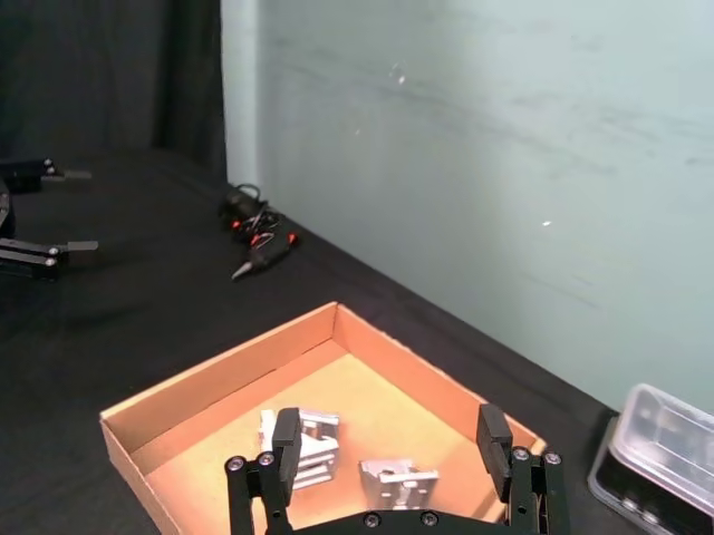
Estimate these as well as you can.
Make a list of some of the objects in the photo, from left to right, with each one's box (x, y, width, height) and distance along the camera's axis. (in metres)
brown cardboard box: [100, 303, 403, 232], 0.289 m
black soldering tool: [232, 223, 66, 57], 0.492 m
silver metal bracket: [259, 409, 80, 81], 0.258 m
silver metal bracket: [359, 459, 79, 51], 0.244 m
clear plastic container: [609, 385, 105, 132], 0.293 m

